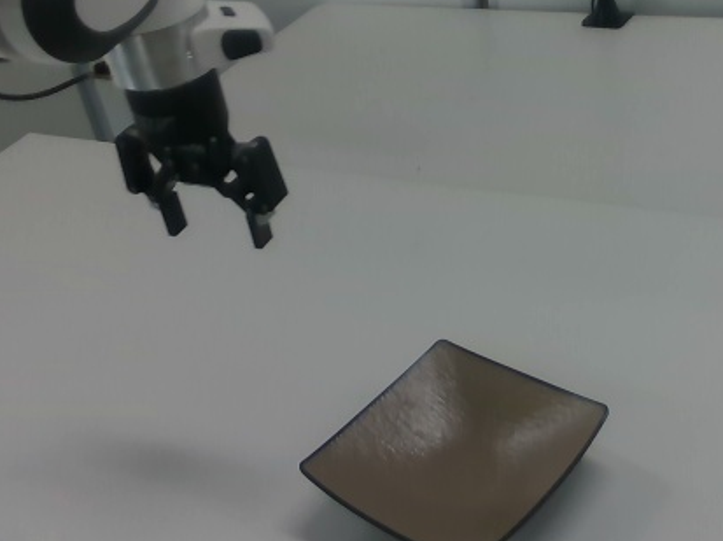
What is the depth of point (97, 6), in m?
0.717
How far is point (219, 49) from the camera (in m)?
0.838
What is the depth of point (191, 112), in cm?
85.2
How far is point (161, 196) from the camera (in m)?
0.946
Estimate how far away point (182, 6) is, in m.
0.809
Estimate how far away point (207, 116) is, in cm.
86.3
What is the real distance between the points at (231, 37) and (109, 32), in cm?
12.6
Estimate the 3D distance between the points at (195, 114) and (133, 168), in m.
0.114
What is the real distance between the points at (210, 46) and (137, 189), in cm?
18.2
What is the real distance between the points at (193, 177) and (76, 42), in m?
0.211
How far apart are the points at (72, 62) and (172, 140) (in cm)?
13.8
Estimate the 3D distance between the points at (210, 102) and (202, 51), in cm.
5.0
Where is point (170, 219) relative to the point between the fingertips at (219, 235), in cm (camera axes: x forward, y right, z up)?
0.1, -4.5, 1.4
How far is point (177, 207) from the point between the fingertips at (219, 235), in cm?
4.8
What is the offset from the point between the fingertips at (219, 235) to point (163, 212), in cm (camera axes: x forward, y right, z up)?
-0.6, -4.9, 2.0
